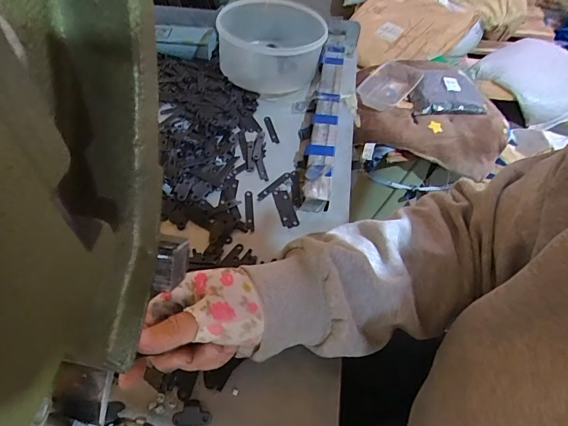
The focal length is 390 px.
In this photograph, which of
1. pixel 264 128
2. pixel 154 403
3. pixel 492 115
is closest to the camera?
pixel 154 403

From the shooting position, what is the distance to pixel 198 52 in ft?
1.903

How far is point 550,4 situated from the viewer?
7.469 ft

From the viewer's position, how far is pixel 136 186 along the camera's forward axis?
0.138m

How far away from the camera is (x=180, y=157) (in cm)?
45.2

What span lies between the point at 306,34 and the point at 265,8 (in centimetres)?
9.7

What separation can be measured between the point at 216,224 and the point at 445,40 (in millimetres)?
1781

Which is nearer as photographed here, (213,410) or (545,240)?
(545,240)

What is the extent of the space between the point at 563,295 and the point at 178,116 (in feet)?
1.451

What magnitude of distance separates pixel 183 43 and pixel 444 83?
70.6 centimetres

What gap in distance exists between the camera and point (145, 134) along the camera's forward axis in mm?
134

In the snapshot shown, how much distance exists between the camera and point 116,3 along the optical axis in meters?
0.116

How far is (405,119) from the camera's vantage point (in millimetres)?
981

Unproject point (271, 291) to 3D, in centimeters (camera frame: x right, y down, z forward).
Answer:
(-1.0, 5.5, 27.4)

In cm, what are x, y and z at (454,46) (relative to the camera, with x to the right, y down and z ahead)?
(75.3, -74.7, 181.7)

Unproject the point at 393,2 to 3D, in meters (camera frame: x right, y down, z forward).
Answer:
(0.530, -1.035, 1.971)

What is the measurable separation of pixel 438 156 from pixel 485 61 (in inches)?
45.75

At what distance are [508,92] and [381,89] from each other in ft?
3.376

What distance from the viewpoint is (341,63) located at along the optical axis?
0.580 metres

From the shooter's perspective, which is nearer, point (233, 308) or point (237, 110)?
point (233, 308)

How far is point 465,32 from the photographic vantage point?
1.816 metres

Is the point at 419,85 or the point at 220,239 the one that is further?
the point at 419,85

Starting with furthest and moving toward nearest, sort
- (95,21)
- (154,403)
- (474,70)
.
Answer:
(474,70), (154,403), (95,21)
